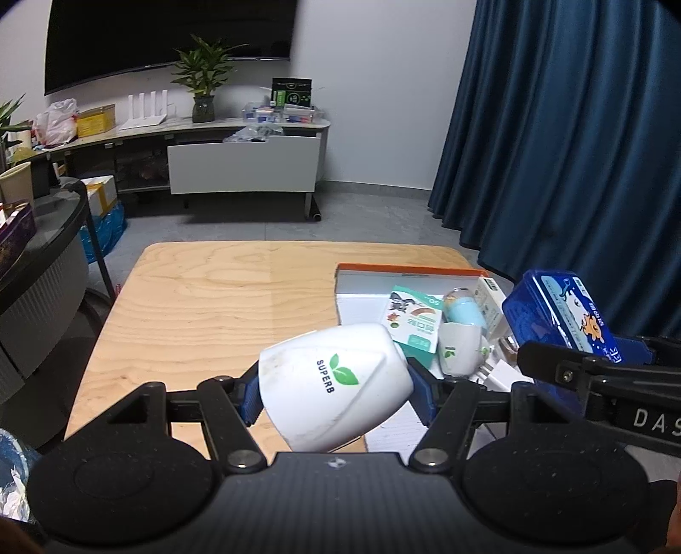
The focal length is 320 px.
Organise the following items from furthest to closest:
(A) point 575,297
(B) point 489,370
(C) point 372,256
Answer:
(C) point 372,256
(B) point 489,370
(A) point 575,297

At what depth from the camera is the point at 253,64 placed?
1.199m

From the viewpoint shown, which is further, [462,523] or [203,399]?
[203,399]

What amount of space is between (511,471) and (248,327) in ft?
1.110

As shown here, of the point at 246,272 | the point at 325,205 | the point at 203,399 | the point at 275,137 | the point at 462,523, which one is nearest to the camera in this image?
the point at 462,523

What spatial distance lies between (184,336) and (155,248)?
222 mm

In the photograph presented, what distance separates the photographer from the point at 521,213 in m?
1.111

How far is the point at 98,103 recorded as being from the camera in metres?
1.055

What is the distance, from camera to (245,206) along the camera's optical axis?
1.465 m

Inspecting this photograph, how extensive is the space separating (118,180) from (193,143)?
0.404 m

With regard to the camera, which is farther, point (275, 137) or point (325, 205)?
point (325, 205)

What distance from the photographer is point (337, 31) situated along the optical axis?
115.4 cm

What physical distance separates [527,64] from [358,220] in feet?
3.589

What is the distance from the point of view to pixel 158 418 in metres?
0.070

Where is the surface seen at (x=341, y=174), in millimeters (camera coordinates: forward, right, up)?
(1679, 11, 646)

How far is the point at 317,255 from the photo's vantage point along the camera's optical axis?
499mm

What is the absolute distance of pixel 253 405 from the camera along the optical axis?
11.1 cm

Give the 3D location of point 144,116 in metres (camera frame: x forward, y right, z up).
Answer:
(1.166, -0.952, 0.852)

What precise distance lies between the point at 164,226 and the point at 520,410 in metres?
1.478

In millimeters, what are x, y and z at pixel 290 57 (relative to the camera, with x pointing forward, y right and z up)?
(1214, -234, 1122)

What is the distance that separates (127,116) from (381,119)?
1326mm

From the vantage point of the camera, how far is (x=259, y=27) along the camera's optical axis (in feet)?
3.393
